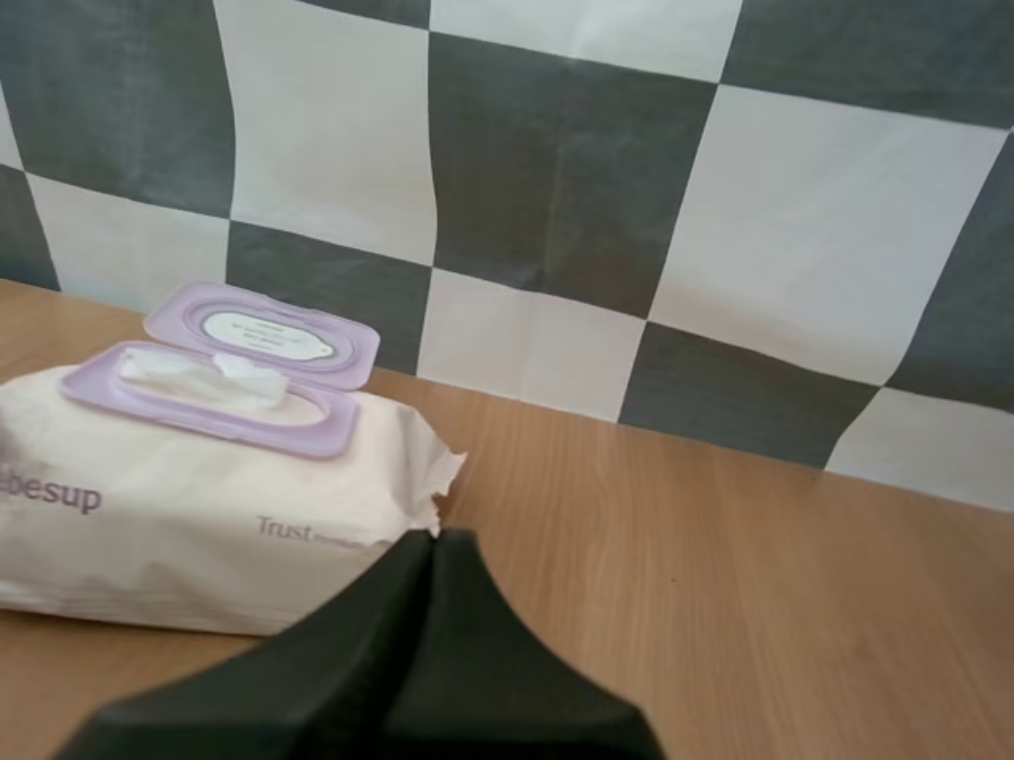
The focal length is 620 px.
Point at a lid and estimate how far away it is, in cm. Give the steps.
Location: (322, 349)
Endpoints: (165, 303), (371, 365)
Apparent size = sqrt((371 - 165)^2 + (365 - 303)^2) = 215 px
True size ≈ 10.8 cm
Distance from the camera = focal length * true size / apparent size = 620 * 10.8 / 215 = 31.1 cm
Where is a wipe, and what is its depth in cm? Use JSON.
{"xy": [146, 523], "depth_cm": 23.1}
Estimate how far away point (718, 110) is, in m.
0.33
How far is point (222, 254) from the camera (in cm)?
45.8
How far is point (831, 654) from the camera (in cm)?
30.4
